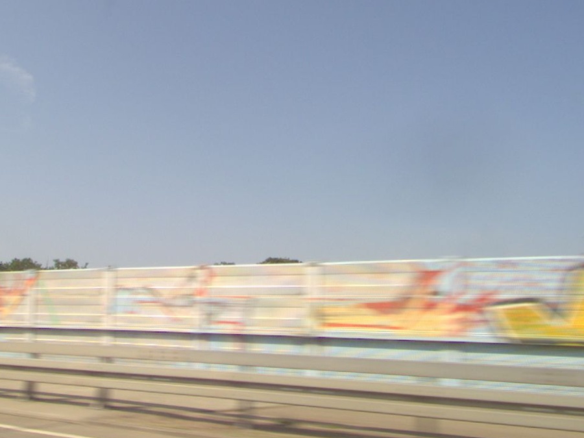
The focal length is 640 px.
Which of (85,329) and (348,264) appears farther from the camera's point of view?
(85,329)

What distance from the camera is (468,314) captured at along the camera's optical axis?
944cm

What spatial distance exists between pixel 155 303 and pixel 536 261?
6.02 meters

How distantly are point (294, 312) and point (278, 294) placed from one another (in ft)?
1.25

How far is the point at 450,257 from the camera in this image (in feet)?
31.4

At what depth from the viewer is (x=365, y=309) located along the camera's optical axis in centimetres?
994

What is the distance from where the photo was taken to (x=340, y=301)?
10073 millimetres

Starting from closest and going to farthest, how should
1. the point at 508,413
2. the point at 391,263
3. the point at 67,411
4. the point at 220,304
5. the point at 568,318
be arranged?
1. the point at 508,413
2. the point at 67,411
3. the point at 568,318
4. the point at 391,263
5. the point at 220,304

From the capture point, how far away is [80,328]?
11597mm

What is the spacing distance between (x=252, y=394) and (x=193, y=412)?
163cm

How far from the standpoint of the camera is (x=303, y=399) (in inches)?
265

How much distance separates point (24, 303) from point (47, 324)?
2.41ft

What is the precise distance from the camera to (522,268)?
9.29 m

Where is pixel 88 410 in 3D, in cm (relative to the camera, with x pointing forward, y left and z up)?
(778, 261, -238)

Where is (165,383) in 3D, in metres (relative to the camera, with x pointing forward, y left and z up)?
(7.41, 1.51, -1.90)

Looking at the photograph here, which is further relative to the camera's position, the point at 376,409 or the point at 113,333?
the point at 113,333

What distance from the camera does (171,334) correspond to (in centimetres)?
1098

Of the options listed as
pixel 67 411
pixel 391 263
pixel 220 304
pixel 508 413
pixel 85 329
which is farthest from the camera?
pixel 85 329

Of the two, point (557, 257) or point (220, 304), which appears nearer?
point (557, 257)

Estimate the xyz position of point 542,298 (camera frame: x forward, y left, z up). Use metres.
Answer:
(9.15, -3.22, -1.04)

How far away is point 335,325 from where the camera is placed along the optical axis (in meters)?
10.0

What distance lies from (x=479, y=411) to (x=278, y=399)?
1.97 meters

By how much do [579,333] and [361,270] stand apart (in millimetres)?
2911
